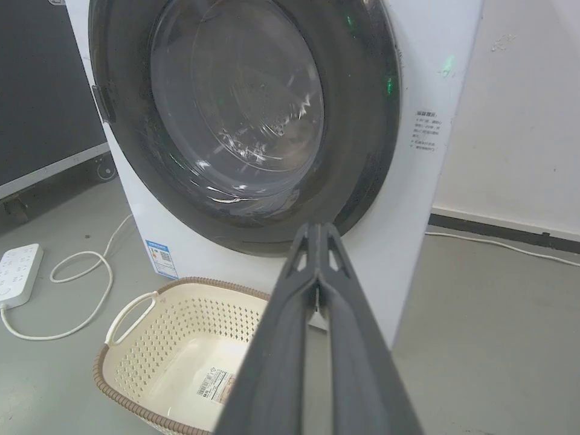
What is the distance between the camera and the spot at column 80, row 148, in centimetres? 116.8 centimetres.
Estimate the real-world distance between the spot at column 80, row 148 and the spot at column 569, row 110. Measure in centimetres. 158.7 centimetres.
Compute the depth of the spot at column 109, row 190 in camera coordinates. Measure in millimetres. 1299 millimetres.
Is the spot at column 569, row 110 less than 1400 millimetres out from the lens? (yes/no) Yes.
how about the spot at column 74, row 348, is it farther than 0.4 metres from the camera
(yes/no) Yes.
